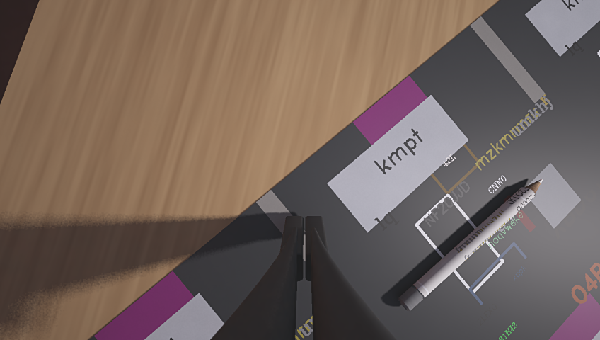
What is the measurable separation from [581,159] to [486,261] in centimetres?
9.4

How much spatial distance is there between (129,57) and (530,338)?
0.919 feet

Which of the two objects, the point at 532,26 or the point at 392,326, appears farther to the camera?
the point at 532,26

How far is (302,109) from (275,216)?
0.06 meters

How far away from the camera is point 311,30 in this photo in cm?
15.7

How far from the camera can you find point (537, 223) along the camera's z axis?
160 mm

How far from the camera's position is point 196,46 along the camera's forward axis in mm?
149

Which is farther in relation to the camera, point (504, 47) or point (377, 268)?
point (504, 47)

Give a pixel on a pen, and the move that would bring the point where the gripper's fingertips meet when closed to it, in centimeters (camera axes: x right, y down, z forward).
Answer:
[468, 246], offset (9.2, 1.3, 0.7)

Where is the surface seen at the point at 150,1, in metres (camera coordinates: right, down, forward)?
(-0.085, -0.096, 0.148)

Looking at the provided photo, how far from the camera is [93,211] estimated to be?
5.34 inches

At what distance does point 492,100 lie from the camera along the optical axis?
165mm

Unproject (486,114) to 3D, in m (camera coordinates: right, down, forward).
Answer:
(0.116, -0.035, 0.163)

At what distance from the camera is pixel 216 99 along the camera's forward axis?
14.7cm

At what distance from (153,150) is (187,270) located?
2.62 inches

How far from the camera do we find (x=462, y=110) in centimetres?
16.2

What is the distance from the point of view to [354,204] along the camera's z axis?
5.89 inches

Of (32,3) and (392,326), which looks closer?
(392,326)
